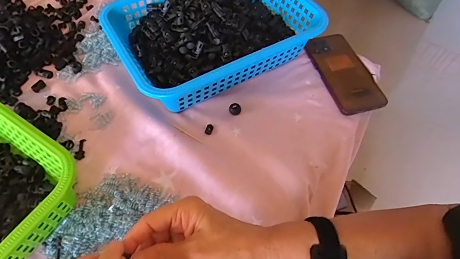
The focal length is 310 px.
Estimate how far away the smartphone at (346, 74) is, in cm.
50.2
